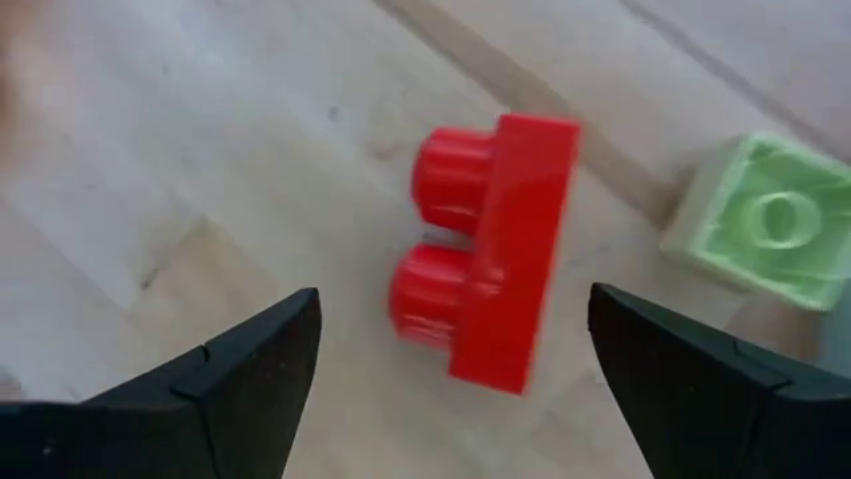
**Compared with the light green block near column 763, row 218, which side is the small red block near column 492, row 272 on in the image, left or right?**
Left

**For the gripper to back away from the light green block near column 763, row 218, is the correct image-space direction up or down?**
Down

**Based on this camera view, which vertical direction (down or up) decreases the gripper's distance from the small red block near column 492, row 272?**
Up

